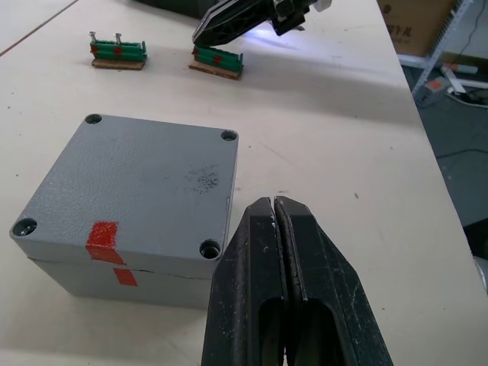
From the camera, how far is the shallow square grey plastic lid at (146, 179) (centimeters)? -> 12.5 centimeters
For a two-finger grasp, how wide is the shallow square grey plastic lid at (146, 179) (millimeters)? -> 76 millimeters
